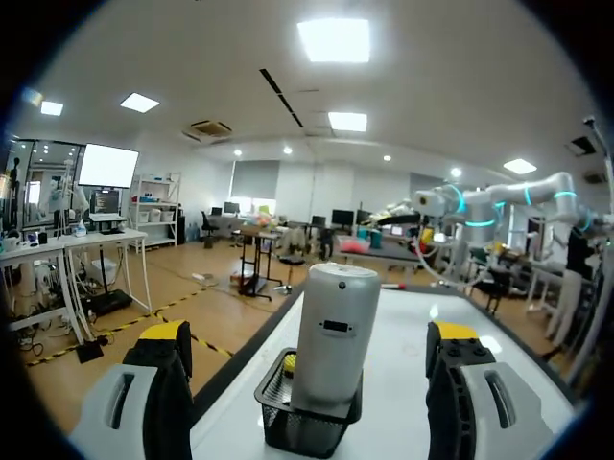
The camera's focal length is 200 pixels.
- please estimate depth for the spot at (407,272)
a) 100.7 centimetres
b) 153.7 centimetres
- b) 153.7 centimetres
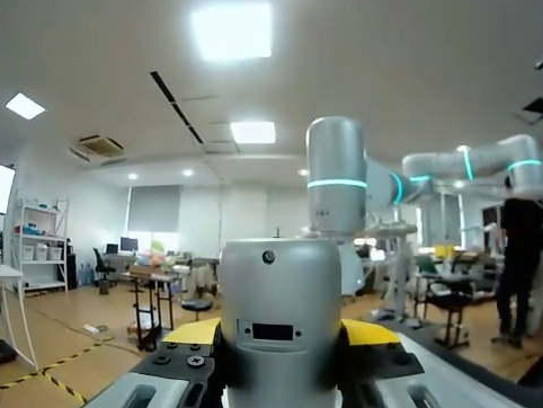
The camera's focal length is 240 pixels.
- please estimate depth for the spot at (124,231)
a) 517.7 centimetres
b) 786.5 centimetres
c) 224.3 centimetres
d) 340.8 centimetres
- a) 517.7 centimetres
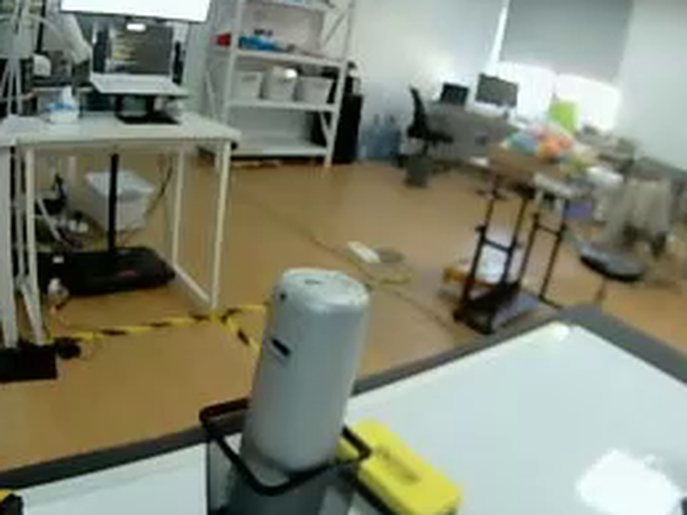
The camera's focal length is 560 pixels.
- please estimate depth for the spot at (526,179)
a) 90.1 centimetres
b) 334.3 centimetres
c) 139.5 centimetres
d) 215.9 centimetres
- d) 215.9 centimetres
